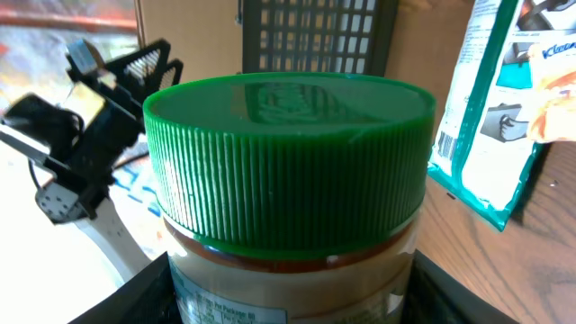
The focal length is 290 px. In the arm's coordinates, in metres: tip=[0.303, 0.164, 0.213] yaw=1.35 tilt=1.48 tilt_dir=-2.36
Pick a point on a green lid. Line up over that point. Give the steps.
Green lid: pixel (288, 154)
Where the gripper would land: right of the picture
Gap right in the picture ≈ 0.051 m (as if seen from straight overhead; perspective puts the point's pixel left of the landing spot)
Gap up in the picture ≈ 0.029 m
Picture right, in the arm's axes = (cos(yaw), sin(yaw)) = (cos(1.35), sin(1.35)) = (0.219, 0.976)
Picture up, in the arm's axes = (-sin(yaw), cos(yaw)) = (-0.976, 0.219)
Move = gap right * picture right + gap up * picture up = 0.051 * (0.219, 0.976) + 0.029 * (-0.976, 0.219) = (-0.017, 0.056) m
Goal = tip + move = (0.303, 0.164) + (-0.017, 0.056) = (0.286, 0.220) m
Distance to move = sqrt((-0.017)^2 + 0.056^2) = 0.059 m
Lined up to begin with (within 0.02 m)? 0.059 >= 0.02, so no
